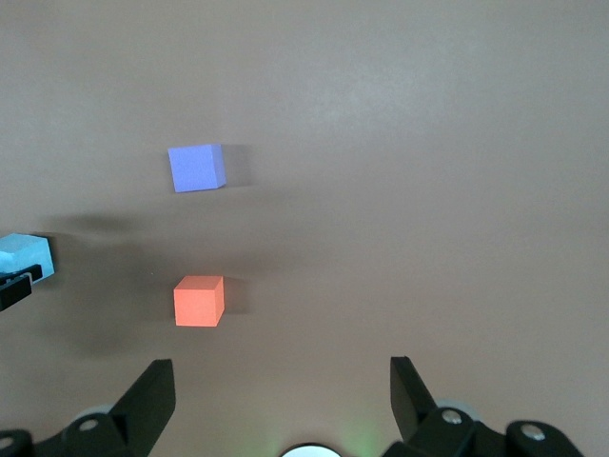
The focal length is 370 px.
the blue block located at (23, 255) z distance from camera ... 529 mm
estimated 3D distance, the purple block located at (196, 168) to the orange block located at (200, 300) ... 196 mm
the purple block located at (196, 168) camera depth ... 502 mm
